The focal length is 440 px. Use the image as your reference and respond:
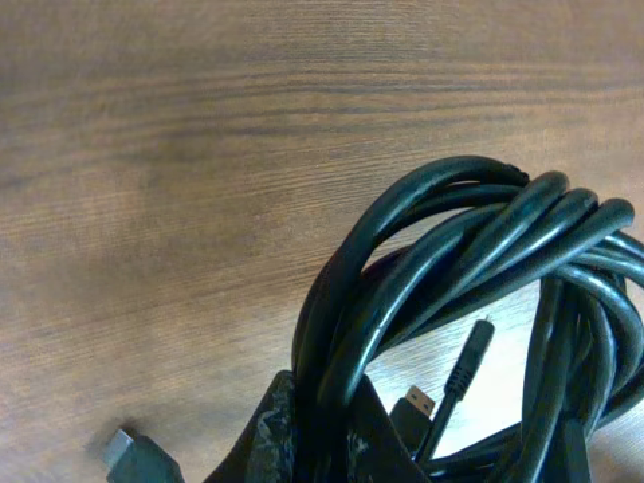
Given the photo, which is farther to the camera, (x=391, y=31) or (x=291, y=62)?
(x=391, y=31)

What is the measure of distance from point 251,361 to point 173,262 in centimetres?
6.2

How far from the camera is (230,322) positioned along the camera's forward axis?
8.42 inches

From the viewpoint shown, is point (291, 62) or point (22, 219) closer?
point (22, 219)

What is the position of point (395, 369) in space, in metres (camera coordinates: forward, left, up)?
(0.249, -0.042, -0.073)

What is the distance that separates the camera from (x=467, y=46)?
0.900ft

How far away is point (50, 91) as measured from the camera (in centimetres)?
18.7

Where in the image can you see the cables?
(506, 255)

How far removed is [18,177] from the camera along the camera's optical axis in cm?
18.2

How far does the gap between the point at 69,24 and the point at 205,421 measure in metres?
0.19

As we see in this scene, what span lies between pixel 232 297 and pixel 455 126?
170 millimetres

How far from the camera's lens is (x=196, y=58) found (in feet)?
0.69

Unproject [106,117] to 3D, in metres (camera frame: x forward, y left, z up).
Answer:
(0.195, 0.096, 0.055)

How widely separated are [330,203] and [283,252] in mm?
37

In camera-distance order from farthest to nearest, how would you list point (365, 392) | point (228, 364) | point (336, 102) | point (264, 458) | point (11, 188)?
point (336, 102), point (228, 364), point (11, 188), point (365, 392), point (264, 458)

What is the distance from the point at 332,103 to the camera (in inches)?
9.33

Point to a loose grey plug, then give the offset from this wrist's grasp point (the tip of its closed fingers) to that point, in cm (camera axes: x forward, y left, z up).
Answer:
(121,454), offset (9.2, 8.7, -5.8)

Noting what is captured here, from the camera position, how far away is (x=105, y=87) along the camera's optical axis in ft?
0.64

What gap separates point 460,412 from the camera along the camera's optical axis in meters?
0.27
